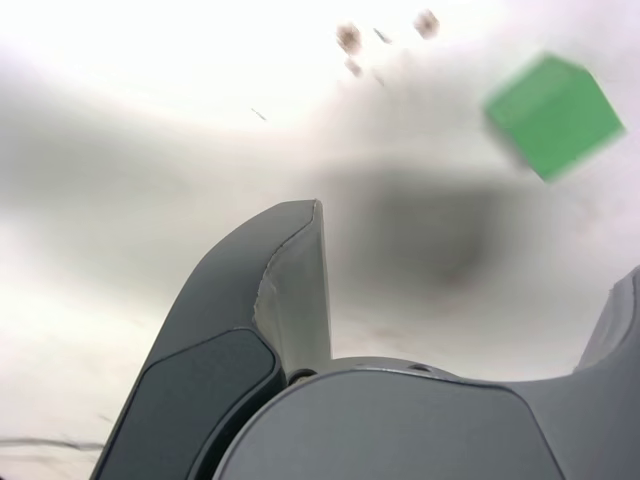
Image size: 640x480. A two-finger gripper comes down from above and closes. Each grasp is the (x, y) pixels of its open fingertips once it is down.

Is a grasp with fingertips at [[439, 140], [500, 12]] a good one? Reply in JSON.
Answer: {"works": false, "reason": "misses"}

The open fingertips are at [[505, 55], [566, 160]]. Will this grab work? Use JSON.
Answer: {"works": true}

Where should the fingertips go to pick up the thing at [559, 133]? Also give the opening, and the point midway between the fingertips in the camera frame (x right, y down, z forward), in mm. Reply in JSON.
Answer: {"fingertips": [[488, 156], [560, 33]], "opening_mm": 66, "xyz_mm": [108, -74, 205]}

